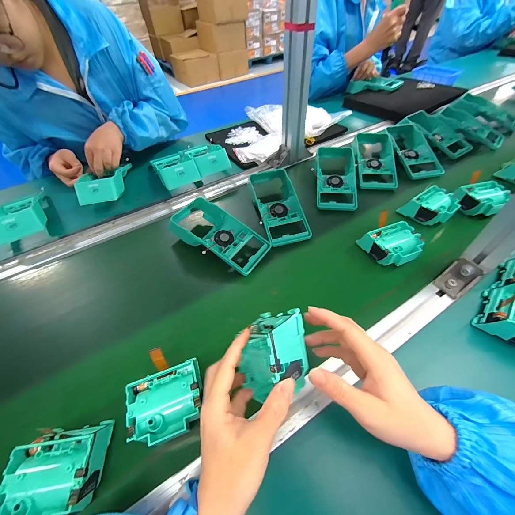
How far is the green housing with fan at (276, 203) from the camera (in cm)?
48.7
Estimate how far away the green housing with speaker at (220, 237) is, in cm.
44.1
